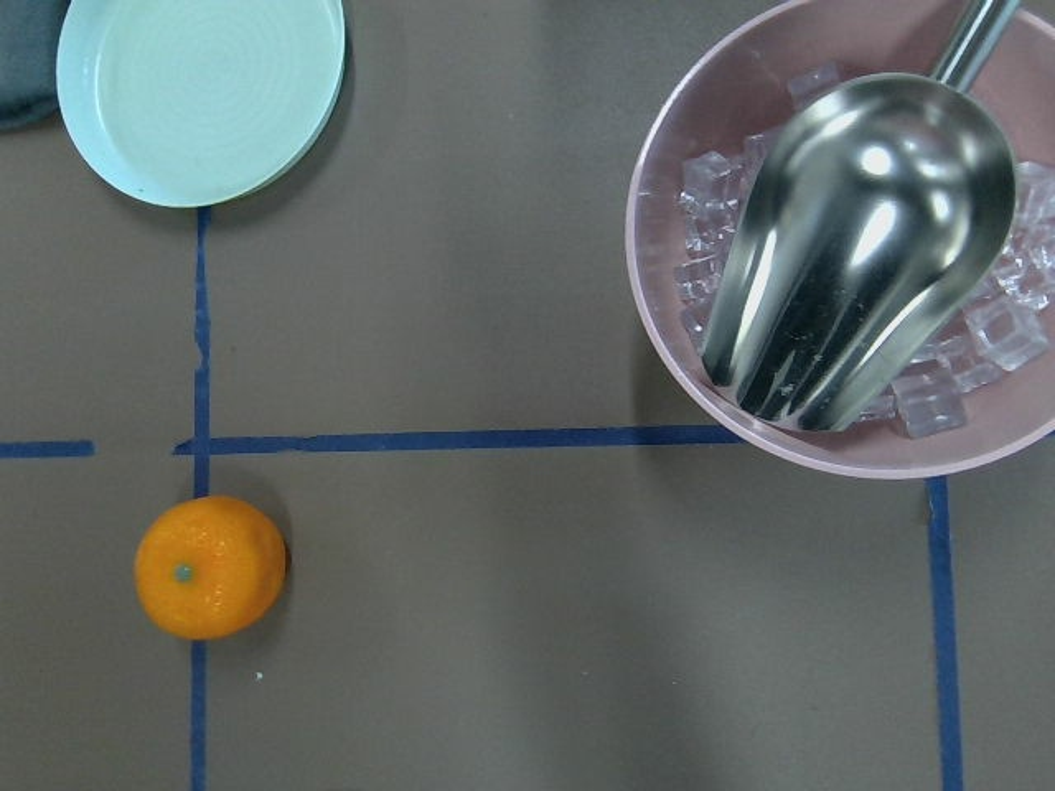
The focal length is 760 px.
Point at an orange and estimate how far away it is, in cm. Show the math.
Pixel: (210, 559)
Endpoints: (211, 496), (211, 638)
Size in pixels = 638 - 496 = 142 px
True size ≈ 7.3 cm
Distance from the camera = focal length * true size / size in pixels = 760 * 7.3 / 142 = 39.1 cm
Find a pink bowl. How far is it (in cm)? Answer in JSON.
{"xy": [731, 98], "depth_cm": 34.6}
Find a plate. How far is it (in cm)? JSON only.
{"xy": [192, 99], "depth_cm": 46.3}
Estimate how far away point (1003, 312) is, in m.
0.33
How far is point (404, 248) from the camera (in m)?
0.44
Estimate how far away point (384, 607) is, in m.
0.43
